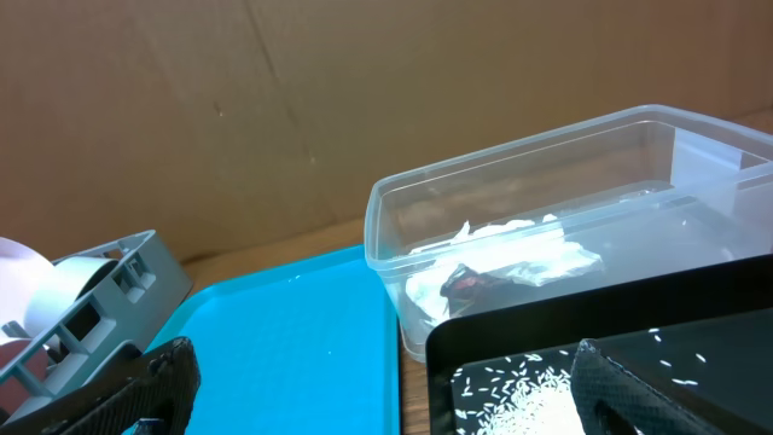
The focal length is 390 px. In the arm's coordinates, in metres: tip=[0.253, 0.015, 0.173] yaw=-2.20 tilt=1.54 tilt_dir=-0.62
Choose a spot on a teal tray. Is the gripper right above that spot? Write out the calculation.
Teal tray: pixel (291, 338)
Where the gripper would land: below the picture
Offset right in the picture: about -0.163 m
Offset up in the picture: about 0.245 m
Picture right, in the arm's axes = (cos(yaw), sin(yaw)) = (cos(-2.20), sin(-2.20)) = (-0.589, -0.808)
Picture up, in the arm's axes = (-sin(yaw), cos(yaw)) = (0.808, -0.589)
Move = offset right * picture right + offset up * picture up = -0.163 * (-0.589, -0.808) + 0.245 * (0.808, -0.589) = (0.294, -0.013) m
Goal = tip + move = (0.253, 0.015) + (0.294, -0.013) = (0.547, 0.002) m
Distance to move = sqrt(0.294^2 + (-0.013)^2) = 0.294 m
Lined up (within 0.02 m)? 0.294 >= 0.02, so no
